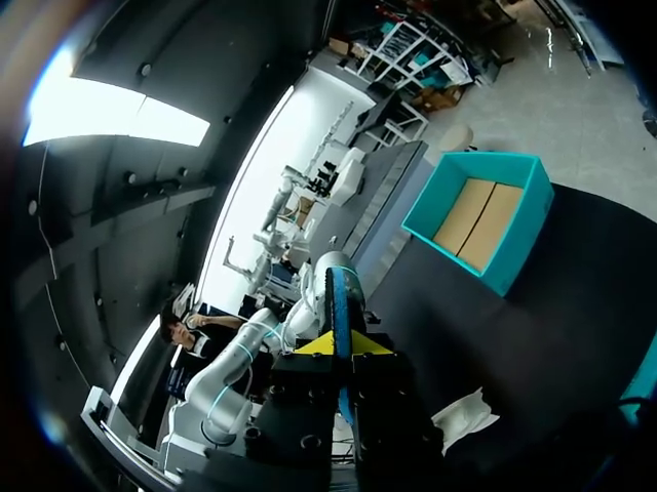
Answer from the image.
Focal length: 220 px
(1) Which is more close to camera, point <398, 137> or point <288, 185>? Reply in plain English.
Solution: Point <288, 185> is nearer the lens.
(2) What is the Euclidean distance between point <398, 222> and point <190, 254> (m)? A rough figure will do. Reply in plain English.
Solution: About 5.3 m apart.
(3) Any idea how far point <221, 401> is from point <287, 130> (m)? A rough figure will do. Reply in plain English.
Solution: I get 4.8 m.
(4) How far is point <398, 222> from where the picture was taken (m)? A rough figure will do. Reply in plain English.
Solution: Roughly 1.3 m from the viewpoint.
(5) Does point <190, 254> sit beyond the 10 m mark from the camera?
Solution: Nope.
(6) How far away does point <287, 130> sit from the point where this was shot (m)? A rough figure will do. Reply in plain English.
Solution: 4.0 m from the camera.
